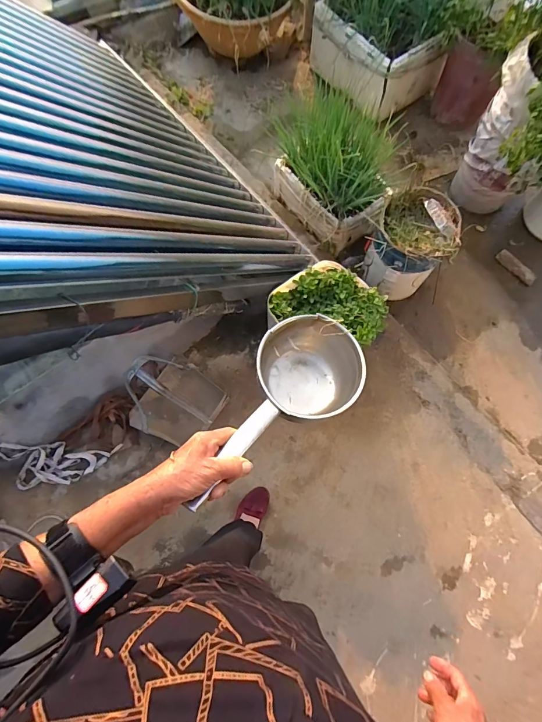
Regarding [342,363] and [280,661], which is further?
[342,363]

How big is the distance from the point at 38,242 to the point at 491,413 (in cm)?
152.2

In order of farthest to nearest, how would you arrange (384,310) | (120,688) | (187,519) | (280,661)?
1. (187,519)
2. (384,310)
3. (280,661)
4. (120,688)

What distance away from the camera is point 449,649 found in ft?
3.50

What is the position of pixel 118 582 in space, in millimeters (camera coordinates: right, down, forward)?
(-144, 208, 340)

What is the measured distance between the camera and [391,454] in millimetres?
1241

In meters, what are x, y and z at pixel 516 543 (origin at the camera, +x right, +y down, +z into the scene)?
(0.790, 0.586, 1.160)

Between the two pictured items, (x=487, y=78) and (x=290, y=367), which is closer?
(x=290, y=367)

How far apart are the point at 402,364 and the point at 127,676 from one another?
1.27 metres

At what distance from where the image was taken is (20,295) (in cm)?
61.8

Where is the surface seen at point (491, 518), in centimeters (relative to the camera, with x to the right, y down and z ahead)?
(72.6, 51.9, 118.6)

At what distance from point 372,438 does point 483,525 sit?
44.3 centimetres

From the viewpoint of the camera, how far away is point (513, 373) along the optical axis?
142.8 centimetres

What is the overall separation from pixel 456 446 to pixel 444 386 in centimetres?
21.6

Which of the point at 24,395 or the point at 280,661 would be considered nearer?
the point at 280,661

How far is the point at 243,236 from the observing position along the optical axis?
4.073 ft

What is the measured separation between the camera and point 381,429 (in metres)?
1.26

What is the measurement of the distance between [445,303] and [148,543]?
1.44m

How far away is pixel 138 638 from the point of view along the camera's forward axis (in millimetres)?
242

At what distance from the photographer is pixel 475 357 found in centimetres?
145.9

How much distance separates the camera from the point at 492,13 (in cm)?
144.4

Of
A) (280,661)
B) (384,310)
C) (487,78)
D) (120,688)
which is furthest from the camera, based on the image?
(487,78)

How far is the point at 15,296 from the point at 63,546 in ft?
1.52
